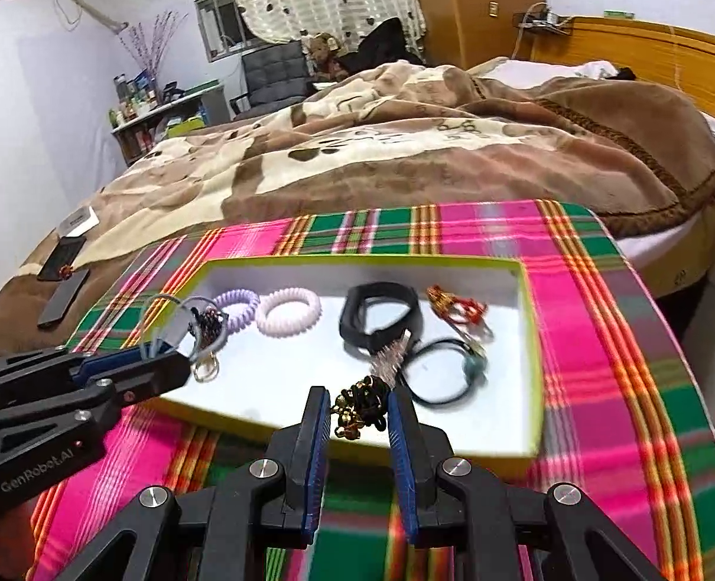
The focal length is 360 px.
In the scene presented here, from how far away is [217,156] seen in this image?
0.971 metres

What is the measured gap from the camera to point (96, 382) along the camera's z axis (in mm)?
124

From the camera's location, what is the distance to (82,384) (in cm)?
14.0

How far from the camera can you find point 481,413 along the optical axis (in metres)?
0.193

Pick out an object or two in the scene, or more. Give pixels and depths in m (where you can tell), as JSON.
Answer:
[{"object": "yellow-rimmed white tray", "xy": [530, 377], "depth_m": 0.179}, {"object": "black wristband", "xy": [379, 315]}, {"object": "black cord bracelet", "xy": [441, 372]}, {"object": "plaid cloth", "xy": [618, 336], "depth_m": 0.211}, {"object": "phone", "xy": [63, 295], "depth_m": 0.542}, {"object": "black-and-gold bead bracelet", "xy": [358, 404]}]

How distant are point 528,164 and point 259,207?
500 mm

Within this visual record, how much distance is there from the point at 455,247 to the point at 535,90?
97.7 cm

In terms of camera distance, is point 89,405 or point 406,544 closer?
point 89,405

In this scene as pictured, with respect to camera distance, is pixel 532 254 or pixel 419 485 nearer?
pixel 419 485

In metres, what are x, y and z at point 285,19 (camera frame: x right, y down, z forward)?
(-0.485, -1.867, 1.958)

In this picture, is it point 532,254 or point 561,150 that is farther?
point 561,150

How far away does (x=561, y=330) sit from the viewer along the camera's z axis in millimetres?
229

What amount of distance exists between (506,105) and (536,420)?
988mm

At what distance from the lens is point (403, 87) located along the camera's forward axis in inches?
44.42

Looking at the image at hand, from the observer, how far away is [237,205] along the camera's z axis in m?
0.658

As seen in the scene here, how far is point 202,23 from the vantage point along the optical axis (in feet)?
6.385

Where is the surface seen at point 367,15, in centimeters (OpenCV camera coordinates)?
(7.5, -193.6, 202.3)

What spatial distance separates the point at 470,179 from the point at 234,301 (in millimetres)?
451
